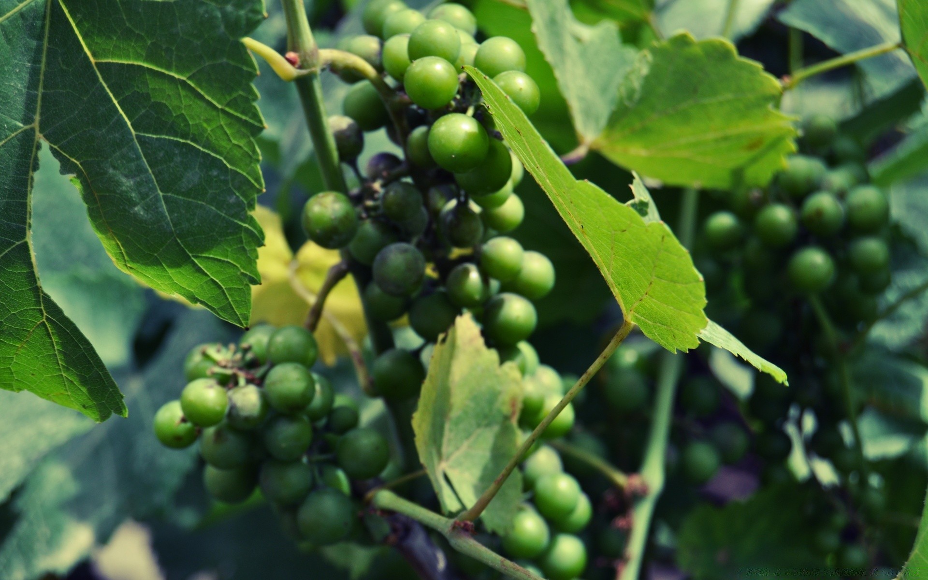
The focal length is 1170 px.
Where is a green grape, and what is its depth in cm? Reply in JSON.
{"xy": [457, 142], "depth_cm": 23.5}
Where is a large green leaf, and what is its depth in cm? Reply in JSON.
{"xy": [470, 424], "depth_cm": 27.2}
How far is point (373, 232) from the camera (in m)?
0.260
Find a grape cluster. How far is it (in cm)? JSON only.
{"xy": [275, 430], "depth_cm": 26.6}
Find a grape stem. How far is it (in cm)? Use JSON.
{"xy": [545, 424], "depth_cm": 24.4}
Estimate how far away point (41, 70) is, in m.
0.234
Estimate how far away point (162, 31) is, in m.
0.232
